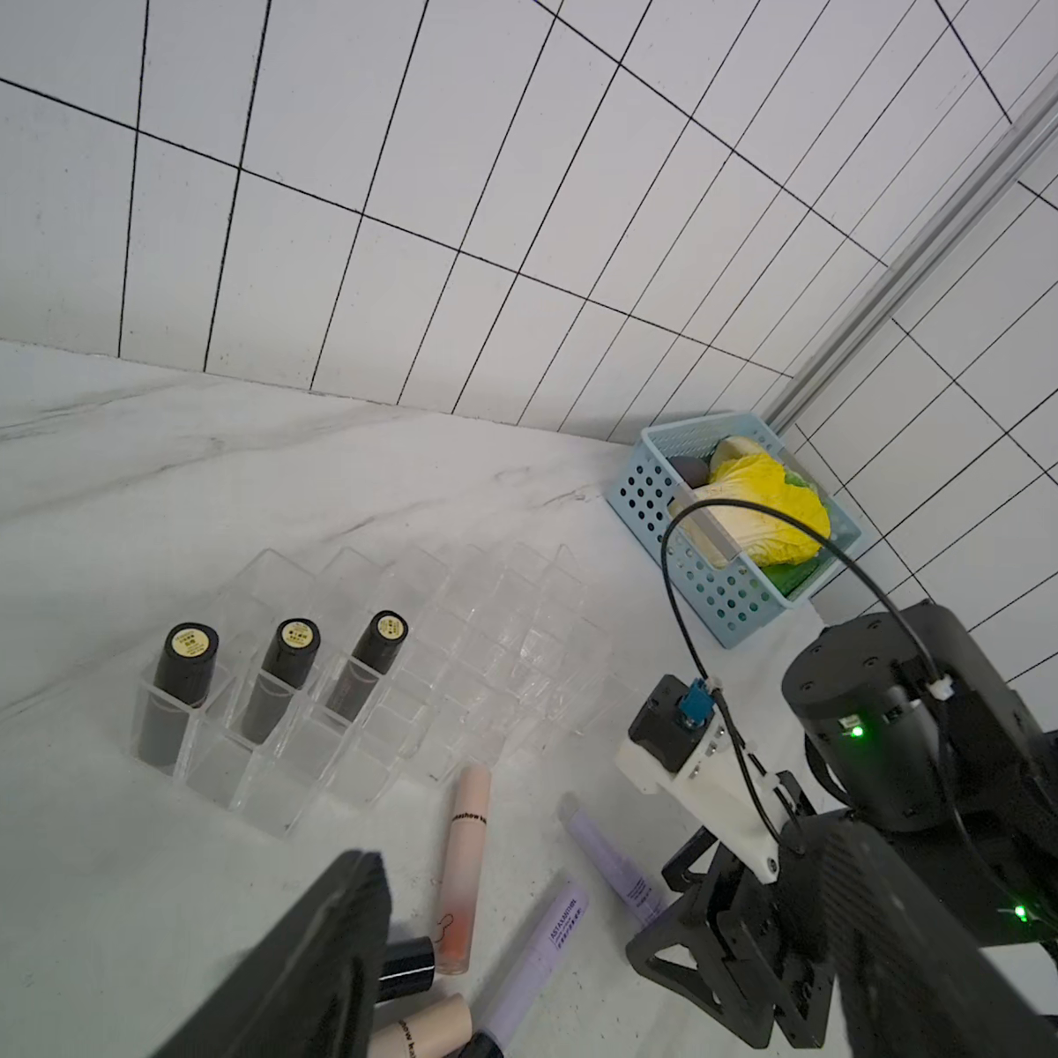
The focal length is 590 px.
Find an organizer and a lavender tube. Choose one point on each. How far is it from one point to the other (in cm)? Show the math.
Organizer: pixel (498, 681), depth ≈ 39.9 cm
Lavender tube: pixel (639, 894), depth ≈ 35.7 cm
Offset in the image plane ≈ 14.1 cm
Depth offset = 39.9 - 35.7 = 4.2 cm
Total distance = sqrt(offset in the image plane^2 + depth offset^2) = sqrt(14.1^2 + 4.2^2) = 14.7 cm
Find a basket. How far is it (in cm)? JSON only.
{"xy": [733, 597], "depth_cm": 53.2}
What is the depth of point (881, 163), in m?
0.59
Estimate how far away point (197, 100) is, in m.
0.34
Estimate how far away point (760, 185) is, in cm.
55.1
